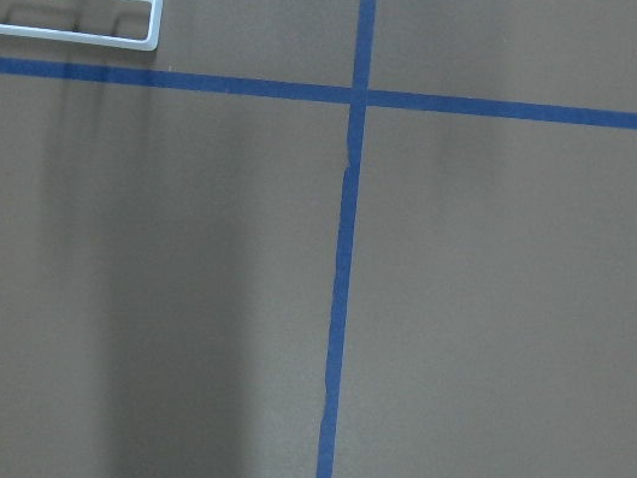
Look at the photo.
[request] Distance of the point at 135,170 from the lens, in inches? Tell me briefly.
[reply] 13.6 inches or so.
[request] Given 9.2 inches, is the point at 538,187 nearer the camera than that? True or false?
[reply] False.
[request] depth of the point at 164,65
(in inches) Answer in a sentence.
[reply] The camera is 13.5 inches from the point at 164,65.
